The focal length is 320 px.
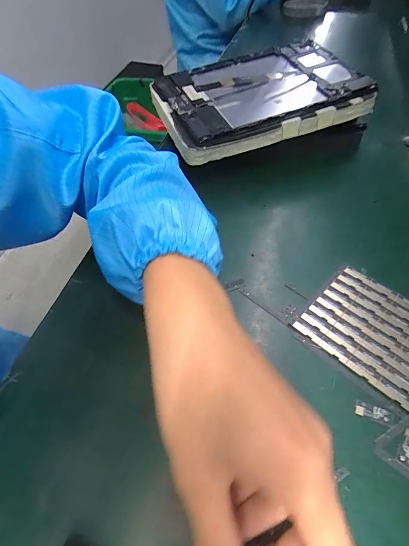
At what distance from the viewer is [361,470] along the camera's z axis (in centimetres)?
21.1

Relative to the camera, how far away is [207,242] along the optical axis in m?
0.229

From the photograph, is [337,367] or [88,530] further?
[337,367]

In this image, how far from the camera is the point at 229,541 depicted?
141mm

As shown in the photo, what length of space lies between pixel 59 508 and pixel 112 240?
0.179m

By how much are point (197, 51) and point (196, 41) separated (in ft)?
0.109

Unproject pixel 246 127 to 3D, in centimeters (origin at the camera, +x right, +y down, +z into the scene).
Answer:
(4.9, -16.7, 36.4)

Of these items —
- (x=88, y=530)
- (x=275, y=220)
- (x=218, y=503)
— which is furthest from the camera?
(x=275, y=220)

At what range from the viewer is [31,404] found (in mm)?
252

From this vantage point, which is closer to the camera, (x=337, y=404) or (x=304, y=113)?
(x=337, y=404)

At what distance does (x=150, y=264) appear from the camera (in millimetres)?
198

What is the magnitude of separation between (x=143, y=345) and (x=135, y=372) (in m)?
0.024

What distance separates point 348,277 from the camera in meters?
0.308

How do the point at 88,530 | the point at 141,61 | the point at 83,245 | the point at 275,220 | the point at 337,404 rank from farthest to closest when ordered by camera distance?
the point at 141,61
the point at 83,245
the point at 275,220
the point at 337,404
the point at 88,530

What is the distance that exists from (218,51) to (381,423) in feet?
4.423

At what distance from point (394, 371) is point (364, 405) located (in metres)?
0.039

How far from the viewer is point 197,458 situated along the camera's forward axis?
0.146 metres

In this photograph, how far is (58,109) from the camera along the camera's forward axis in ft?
0.933

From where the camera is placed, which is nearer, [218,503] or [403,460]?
[218,503]

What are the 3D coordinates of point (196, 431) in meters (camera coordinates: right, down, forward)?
(-0.004, 0.074, 0.148)

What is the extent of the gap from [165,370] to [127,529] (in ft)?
0.402

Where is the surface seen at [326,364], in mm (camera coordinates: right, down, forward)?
(99, 74, 257)

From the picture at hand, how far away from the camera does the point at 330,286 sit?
0.301 metres
